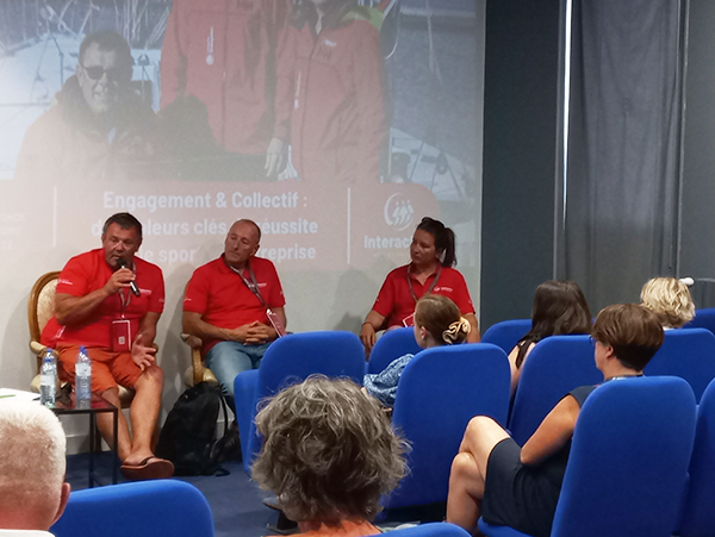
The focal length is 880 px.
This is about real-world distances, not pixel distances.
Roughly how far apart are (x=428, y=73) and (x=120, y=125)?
7.41 feet

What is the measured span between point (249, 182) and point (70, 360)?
1.69 meters

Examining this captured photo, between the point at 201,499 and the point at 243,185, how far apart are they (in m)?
4.22

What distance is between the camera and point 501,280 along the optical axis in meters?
6.41

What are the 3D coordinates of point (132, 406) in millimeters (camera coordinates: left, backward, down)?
(1194, -4688, 735)

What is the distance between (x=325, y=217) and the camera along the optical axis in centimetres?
596

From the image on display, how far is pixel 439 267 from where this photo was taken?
5.74 metres

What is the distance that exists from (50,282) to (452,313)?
103 inches

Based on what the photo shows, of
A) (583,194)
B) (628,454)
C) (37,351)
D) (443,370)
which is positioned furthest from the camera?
(583,194)

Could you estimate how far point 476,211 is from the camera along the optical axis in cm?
657

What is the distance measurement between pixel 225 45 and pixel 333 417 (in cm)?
443

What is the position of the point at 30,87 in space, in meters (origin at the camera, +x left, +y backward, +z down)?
(1.86, -5.00, -1.03)

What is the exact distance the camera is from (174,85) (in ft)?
17.8

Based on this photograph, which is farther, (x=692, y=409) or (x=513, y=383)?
(x=513, y=383)

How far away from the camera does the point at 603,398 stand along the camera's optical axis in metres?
2.43

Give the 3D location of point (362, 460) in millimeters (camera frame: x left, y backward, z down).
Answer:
(-9, -1540, 335)

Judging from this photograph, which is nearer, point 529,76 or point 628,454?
point 628,454

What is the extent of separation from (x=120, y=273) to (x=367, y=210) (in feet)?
6.75

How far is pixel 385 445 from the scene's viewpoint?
159 centimetres

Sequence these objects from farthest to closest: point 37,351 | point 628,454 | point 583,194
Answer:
1. point 583,194
2. point 37,351
3. point 628,454

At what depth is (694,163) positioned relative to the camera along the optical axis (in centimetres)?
546

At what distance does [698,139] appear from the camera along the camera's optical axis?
213 inches

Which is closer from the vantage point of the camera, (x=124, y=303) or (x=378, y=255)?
(x=124, y=303)
